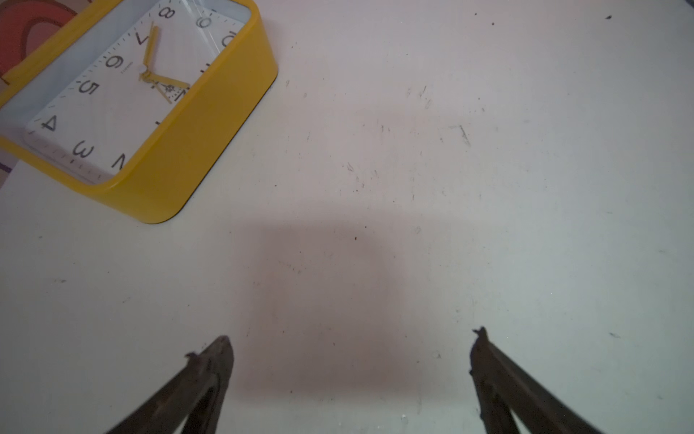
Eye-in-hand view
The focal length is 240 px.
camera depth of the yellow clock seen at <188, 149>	14.2 cm
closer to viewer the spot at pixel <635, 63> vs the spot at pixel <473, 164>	The spot at pixel <473, 164>
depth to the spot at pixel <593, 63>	19.7 cm
